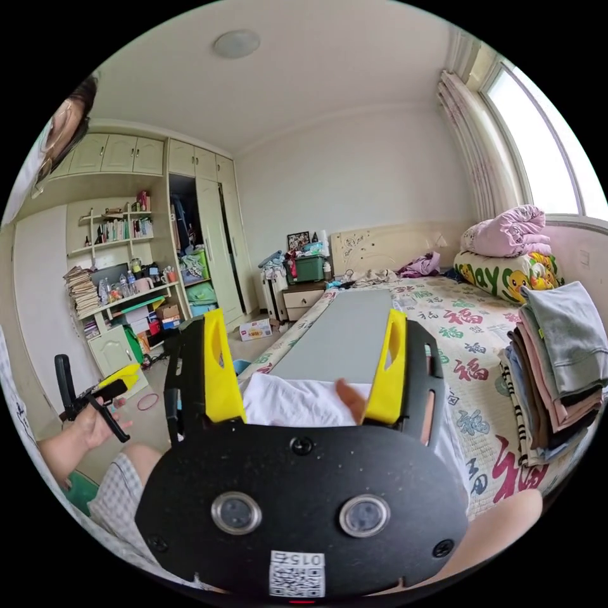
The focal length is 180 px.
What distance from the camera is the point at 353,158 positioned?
2.272 meters

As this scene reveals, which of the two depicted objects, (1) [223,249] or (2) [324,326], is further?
(1) [223,249]

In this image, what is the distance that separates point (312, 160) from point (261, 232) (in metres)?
1.656

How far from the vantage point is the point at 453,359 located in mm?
557

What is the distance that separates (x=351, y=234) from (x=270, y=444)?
3.048 meters

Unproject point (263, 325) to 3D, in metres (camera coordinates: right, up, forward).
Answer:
(-0.633, -0.239, 2.650)

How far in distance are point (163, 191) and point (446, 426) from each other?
3.544 metres

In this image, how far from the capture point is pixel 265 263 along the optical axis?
2838mm

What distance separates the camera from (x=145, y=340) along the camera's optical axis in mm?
1918

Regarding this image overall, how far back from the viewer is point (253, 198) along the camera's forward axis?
10.121 feet

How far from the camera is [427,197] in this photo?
208.8 centimetres

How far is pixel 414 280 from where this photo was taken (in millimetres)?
2026

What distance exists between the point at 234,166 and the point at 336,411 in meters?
4.514

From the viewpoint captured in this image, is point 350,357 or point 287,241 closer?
point 350,357

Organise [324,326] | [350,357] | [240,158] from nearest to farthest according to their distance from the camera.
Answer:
[350,357] < [324,326] < [240,158]

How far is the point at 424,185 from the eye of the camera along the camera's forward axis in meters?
2.037

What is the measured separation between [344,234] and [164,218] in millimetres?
2846

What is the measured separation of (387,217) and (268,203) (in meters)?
2.151

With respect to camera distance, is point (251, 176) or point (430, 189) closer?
point (430, 189)

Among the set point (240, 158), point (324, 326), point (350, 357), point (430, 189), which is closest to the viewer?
point (350, 357)

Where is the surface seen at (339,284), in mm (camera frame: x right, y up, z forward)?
(447, 337, 2347)

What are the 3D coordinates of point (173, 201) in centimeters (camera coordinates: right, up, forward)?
(-208.1, 169.5, 204.7)

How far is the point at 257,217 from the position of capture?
10.452ft
